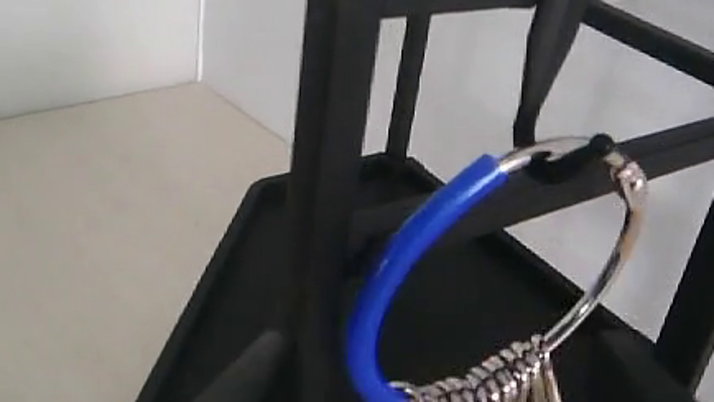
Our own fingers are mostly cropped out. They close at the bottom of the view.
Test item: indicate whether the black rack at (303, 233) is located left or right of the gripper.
left

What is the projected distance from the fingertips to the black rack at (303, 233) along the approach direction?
about 46 mm

